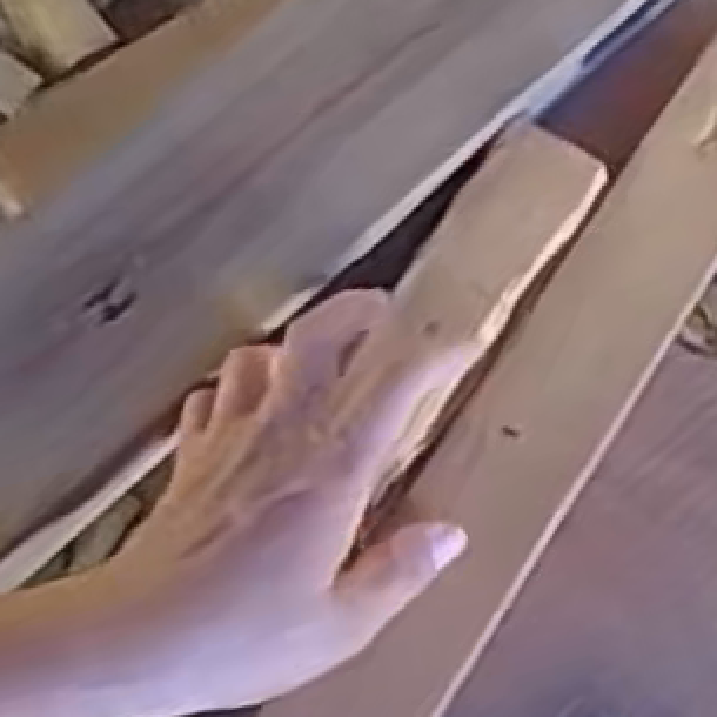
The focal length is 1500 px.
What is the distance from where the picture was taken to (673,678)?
1.721ft

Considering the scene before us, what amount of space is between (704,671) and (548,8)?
26.3 cm

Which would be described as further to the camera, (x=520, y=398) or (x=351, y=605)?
(x=520, y=398)

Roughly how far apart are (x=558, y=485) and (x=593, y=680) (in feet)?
0.22

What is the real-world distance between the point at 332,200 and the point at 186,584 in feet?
0.53

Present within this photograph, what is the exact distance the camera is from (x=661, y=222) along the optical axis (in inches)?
22.60

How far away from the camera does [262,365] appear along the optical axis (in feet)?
1.72

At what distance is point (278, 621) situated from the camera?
0.46m

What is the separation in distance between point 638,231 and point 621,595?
0.14 metres

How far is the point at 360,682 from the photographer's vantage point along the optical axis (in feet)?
1.66

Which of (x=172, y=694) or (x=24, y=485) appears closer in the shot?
(x=172, y=694)

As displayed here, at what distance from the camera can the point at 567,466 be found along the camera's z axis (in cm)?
54.1

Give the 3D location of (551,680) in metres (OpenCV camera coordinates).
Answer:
(0.066, 0.110, 0.520)

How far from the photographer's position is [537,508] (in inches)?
21.02

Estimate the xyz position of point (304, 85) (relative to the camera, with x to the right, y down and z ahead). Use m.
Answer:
(-0.021, -0.105, 0.574)

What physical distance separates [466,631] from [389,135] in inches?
7.39

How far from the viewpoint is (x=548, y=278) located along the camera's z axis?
0.56 meters

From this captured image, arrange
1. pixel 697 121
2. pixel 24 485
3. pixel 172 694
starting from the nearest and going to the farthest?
pixel 172 694, pixel 24 485, pixel 697 121

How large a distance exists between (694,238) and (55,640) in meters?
0.28

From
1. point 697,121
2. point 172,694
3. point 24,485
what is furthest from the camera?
point 697,121

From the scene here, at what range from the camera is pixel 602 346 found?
556 mm

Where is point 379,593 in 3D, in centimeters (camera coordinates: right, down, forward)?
(0.7, 7.5, 48.9)

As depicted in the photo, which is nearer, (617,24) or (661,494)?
(661,494)
